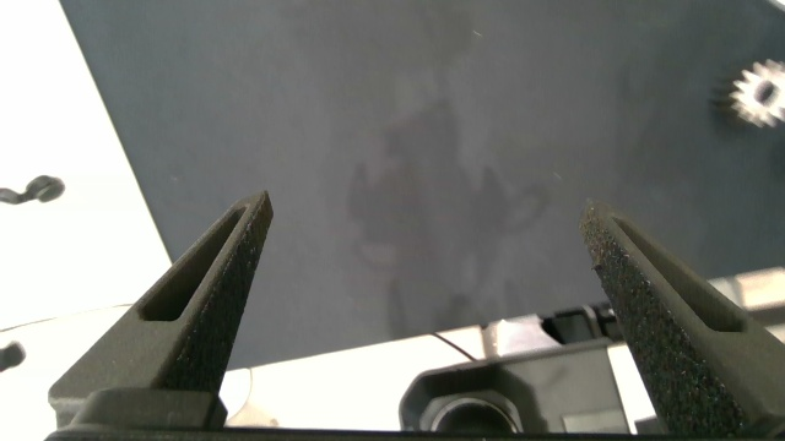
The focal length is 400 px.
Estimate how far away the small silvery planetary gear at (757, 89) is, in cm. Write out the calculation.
Actual size ≈ 4.5 cm
Edges: (757, 63), (757, 125)
Size in the image = 125 − 63 = 62 px
Distance from the camera = focal length × actual size / size in the image = 400 × 4.5 / 62 = 29.0 cm
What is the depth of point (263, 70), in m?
0.329
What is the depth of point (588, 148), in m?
0.330
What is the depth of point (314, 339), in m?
0.394
